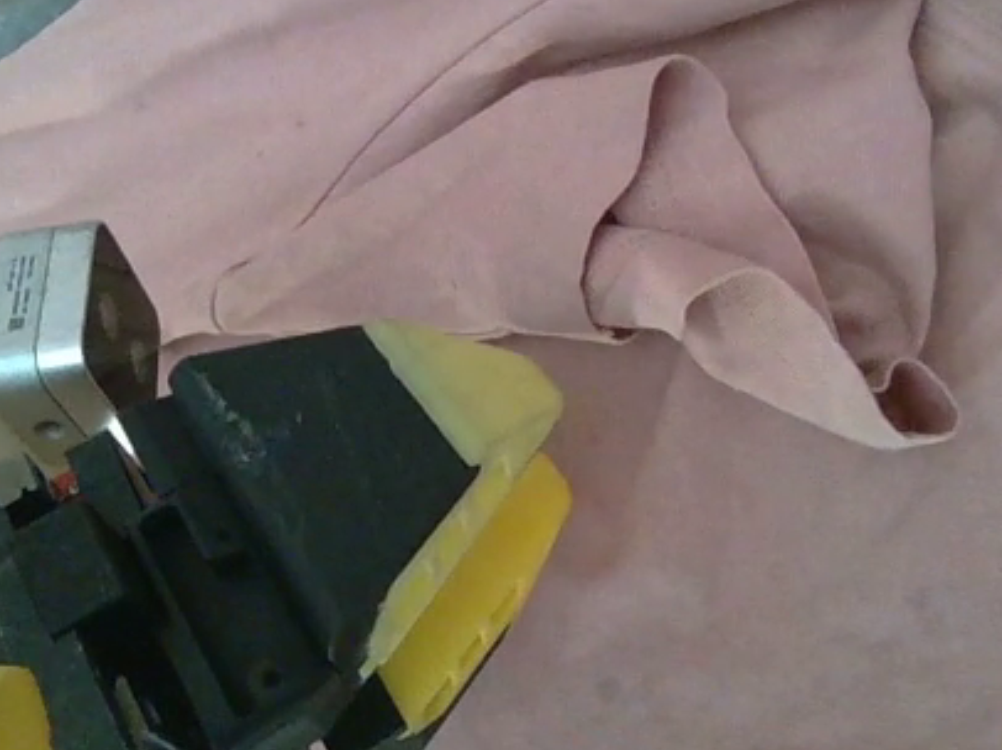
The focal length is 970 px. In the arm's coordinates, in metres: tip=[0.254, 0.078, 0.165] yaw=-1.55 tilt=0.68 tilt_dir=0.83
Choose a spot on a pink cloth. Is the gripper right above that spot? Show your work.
Pink cloth: pixel (835, 576)
Where the gripper would land: (852, 498)
Error right in the picture ≈ -0.003 m
Error up in the picture ≈ -0.019 m
Picture right, in the arm's axes = (cos(yaw), sin(yaw)) = (cos(-1.55), sin(-1.55)) = (0.021, -1.000)
Picture up, in the arm's axes = (-sin(yaw), cos(yaw)) = (1.000, 0.021)
Move = error right * picture right + error up * picture up = -0.003 * (0.021, -1.000) + (-0.019) * (1.000, 0.021) = (-0.019, 0.003) m
Goal = tip + move = (0.254, 0.078) + (-0.019, 0.003) = (0.235, 0.081) m
Distance to move = sqrt((-0.019)^2 + 0.003^2) = 0.019 m
Lined up (within 0.02 m)? 0.019 < 0.02, so yes
